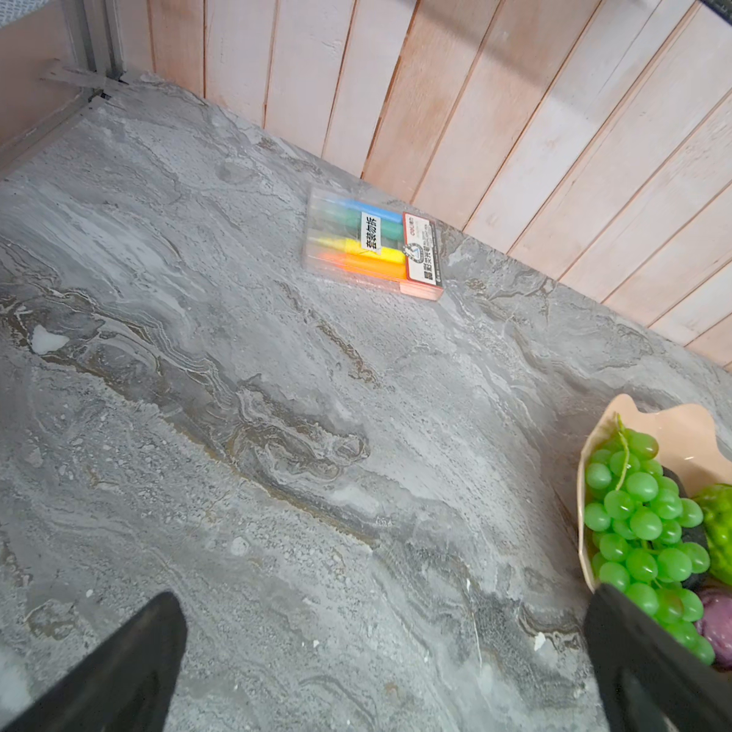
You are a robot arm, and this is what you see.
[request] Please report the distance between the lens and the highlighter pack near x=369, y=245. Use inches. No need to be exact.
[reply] 15 in
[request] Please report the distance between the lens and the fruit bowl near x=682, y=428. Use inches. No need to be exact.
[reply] 14 in
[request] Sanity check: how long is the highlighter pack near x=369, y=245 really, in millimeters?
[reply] 132 mm
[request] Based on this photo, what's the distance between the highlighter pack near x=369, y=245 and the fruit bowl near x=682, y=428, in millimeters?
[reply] 315 mm
